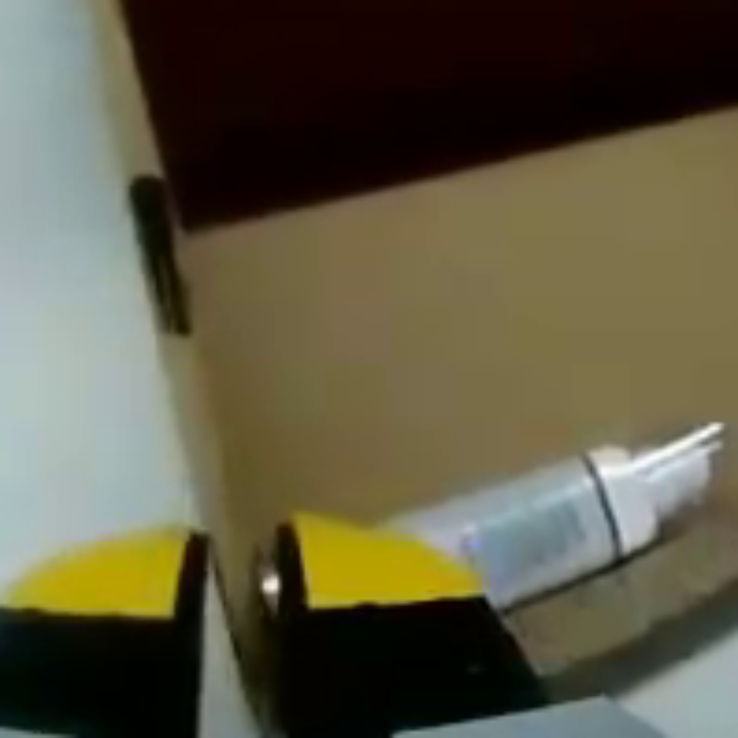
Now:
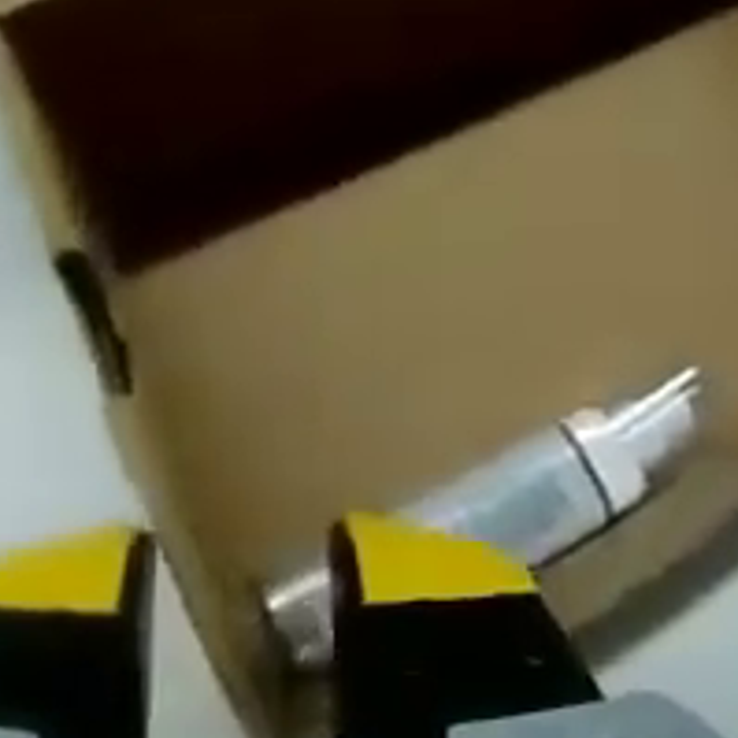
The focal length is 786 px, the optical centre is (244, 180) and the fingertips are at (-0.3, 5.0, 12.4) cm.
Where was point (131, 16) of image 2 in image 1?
out of view
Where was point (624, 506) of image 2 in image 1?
[633, 549]
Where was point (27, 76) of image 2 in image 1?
[124, 5]
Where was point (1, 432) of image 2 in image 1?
[47, 371]
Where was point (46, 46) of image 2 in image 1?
out of view
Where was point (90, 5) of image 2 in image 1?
out of view
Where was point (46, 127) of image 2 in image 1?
[134, 61]
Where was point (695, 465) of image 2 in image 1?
[703, 523]
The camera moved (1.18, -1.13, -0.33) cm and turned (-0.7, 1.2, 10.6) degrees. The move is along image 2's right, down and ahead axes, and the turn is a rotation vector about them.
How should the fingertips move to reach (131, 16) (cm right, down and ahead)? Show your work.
In image 1: out of view, so can't triangulate
Depth by eye ≈ 17.8 cm
Right of the camera = (x − centre x) × depth ÷ focal length = (131 − 244) × 17.8 ÷ 786 = -2.6 cm
Down from the camera = (y − centre y) × depth ÷ focal length = (16 − 180) × 17.8 ÷ 786 = -3.7 cm
Offset = (right, down, depth) − fingertips = (-2.6, -3.7, 17.8) − (-0.3, 5.0, 12.4) = (-2.3, -8.7, 5.4) cm
Is that point where the fingertips would close? no
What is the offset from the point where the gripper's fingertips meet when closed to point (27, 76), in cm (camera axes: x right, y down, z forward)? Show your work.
In image 1: (124, 5)
Lens distortion: small
Corrected for the turn = (124, 5) rotated by (0.7, -1.2, -10.6) degrees = (76, 21)
Shift in y = 21 − 76 = -55 px
Pixels from centre = 21 − 180 = -159 px
Depth = (focal length × move down − pixels from centre × move ahead) ÷ shift = (786 × (-1.13) − (-159) × (-0.33)) ÷ (-55) = (-888.18 − 52.47) ÷ (-55) = -940.65 ÷ (-55) = 17.1 cm
Right of the camera ≈ -4.9 cm
Down from the camera ≈ -2.3 cm
Offset = (right, down, depth) − fingertips = (-4.9, -2.3, 17.1) − (-0.3, 5.0, 12.4) = (-4.6, -7.3, 4.7) cm
Is that point where the fingertips would close? no
